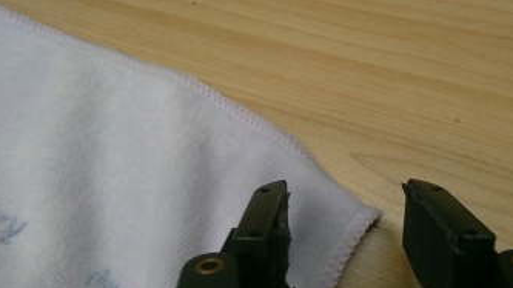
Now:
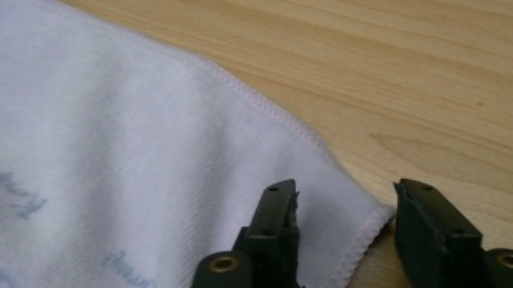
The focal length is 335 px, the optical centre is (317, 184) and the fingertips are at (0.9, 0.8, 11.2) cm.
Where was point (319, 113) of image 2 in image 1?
[300, 131]
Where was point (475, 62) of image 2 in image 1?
[451, 79]
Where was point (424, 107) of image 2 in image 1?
[402, 125]
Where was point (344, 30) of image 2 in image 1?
[322, 50]
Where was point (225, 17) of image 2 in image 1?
[205, 39]
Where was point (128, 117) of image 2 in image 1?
[109, 135]
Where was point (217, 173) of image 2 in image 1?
[203, 185]
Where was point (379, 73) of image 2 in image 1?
[358, 92]
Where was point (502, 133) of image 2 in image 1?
[479, 148]
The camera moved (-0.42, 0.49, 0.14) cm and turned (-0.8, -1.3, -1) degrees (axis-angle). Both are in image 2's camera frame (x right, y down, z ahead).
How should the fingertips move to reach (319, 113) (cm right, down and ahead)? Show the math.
Same point in image 1: (300, 131)
Lens distortion: small
Corrected for the turn = (300, 131) rotated by (0.8, 1.3, 1) degrees = (309, 126)
Disparity in y = 126 − 113 = 13 px
Pixels from centre = 126 − 184 = -58 px
Depth = (focal length × move down − pixels from centre × move ahead) / disparity = (335 × 0.49 − (-58) × 0.14) / 13 = (164.15 − (-8.12)) / 13 = 172.27 / 13 = 13.3 cm
Right of the camera = (x − centre x) × depth / focal length = (319 − 317) × 13.3 / 335 = 0.1 cm
Down from the camera = (y − centre y) × depth / focal length = (113 − 184) × 13.3 / 335 = -2.8 cm
Offset = (right, down, depth) − fingertips = (0.1, -2.8, 13.3) − (0.9, 0.8, 11.2) = (-0.8, -3.6, 2.1) cm
Is that point where the fingertips would close? no
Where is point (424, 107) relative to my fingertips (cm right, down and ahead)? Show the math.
Same point in image 1: (402, 125)
Lens distortion: small
Corrected for the turn = (402, 125) rotated by (0.8, 1.3, 1) degrees = (411, 121)
Disparity in y = 121 − 107 = 14 px
Pixels from centre = 121 − 184 = -63 px
Depth = (focal length × move down − pixels from centre × move ahead) / disparity = (335 × 0.49 − (-63) × 0.14) / 14 = (164.15 − (-8.82)) / 14 = 172.97 / 14 = 12.4 cm
Right of the camera = (x − centre x) × depth / focal length = (424 − 317) × 12.4 / 335 = 4.0 cm
Down from the camera = (y − centre y) × depth / focal length = (107 − 184) × 12.4 / 335 = -2.9 cm
Offset = (right, down, depth) − fingertips = (4.0, -2.9, 12.4) − (0.9, 0.8, 11.2) = (3.1, -3.7, 1.2) cm
Is that point where the fingertips would close? no
